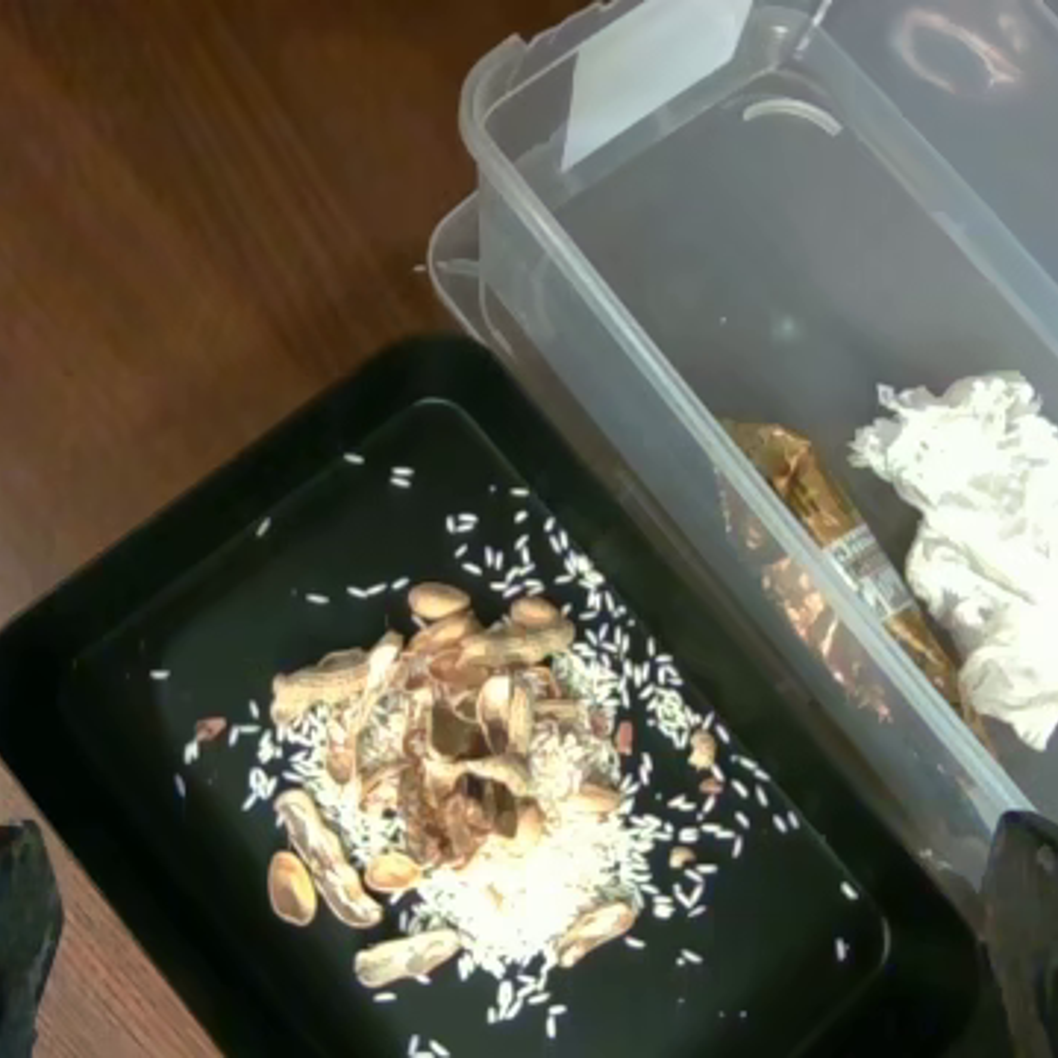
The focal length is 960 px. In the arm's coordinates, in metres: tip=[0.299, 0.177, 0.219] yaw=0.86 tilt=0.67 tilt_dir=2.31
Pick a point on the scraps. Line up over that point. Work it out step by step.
Scraps: pixel (451, 771)
Where the gripper would land: (461, 778)
Gap right in the picture ≈ -0.003 m
Gap up in the picture ≈ 0.002 m
Picture right, in the arm's axes = (cos(yaw), sin(yaw)) = (cos(0.86), sin(0.86)) = (0.652, 0.758)
Picture up, in the arm's axes = (-sin(yaw), cos(yaw)) = (-0.758, 0.652)
Move = gap right · picture right + gap up · picture up = -0.003 · (0.652, 0.758) + 0.002 · (-0.758, 0.652) = (-0.003, -0.001) m
Goal = tip + move = (0.299, 0.177) + (-0.003, -0.001) = (0.296, 0.176) m
Distance to move = √((-0.003)² + (-0.001)²) = 0.003 m
Lined up before the move (within 0.02 m)? 0.003 < 0.02, so yes
